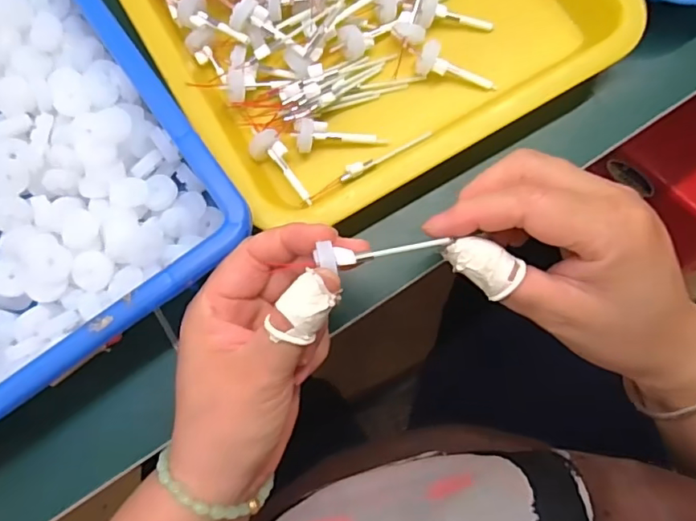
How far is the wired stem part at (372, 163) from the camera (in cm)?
31.7
